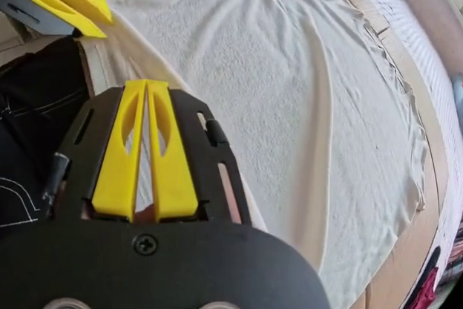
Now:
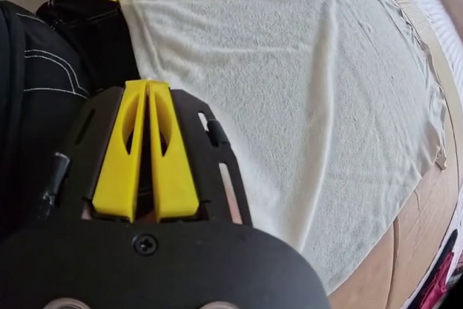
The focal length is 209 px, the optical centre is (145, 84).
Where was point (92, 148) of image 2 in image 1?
on the gripper
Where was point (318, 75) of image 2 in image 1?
[306, 180]
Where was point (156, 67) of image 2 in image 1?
hidden
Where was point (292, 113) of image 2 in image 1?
[274, 233]
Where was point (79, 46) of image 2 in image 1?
[32, 148]
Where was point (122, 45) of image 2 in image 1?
hidden
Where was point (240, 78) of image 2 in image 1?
hidden
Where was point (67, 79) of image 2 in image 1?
[23, 205]
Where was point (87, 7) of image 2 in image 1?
[39, 93]
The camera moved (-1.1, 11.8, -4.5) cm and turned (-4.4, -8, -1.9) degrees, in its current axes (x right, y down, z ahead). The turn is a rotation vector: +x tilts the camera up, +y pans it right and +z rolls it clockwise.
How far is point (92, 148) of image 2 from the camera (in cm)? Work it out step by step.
Match in image 1: it moves with the camera, so can't triangulate
Estimated depth ≈ 7.6 cm
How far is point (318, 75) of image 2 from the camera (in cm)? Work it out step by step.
Match in image 1: (306, 180)
Lens distortion: too large to triangulate
Estimated depth ≈ 21.5 cm
